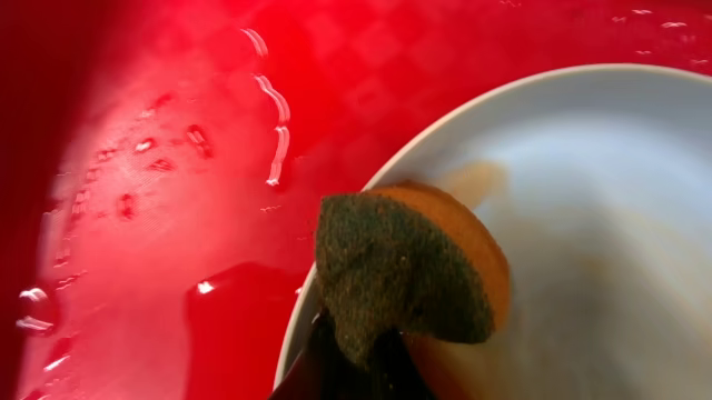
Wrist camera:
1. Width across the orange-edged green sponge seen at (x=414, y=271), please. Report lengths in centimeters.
My estimate is 3.7 centimeters.
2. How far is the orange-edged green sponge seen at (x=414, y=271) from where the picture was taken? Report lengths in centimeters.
Maybe 8.4 centimeters.
